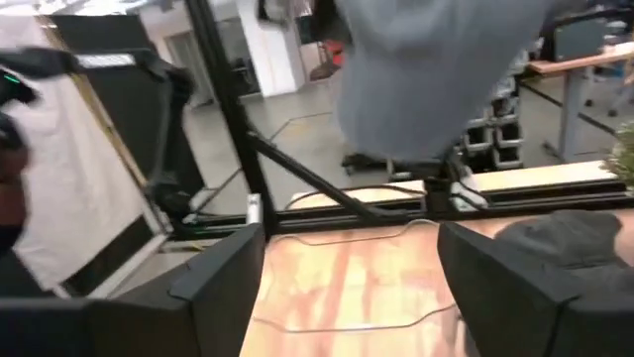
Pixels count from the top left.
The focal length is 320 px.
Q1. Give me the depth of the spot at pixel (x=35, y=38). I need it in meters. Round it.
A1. I'd say 1.93 m.

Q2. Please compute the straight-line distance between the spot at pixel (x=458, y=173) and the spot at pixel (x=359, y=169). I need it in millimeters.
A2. ~2250 mm

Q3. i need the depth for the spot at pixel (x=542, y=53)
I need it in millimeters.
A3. Its depth is about 1918 mm.

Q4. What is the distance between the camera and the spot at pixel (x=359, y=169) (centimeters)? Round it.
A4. 286 cm from the camera.

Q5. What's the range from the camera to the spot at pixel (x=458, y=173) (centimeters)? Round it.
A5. Around 61 cm.

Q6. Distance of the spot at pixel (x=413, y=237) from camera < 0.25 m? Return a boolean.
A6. false

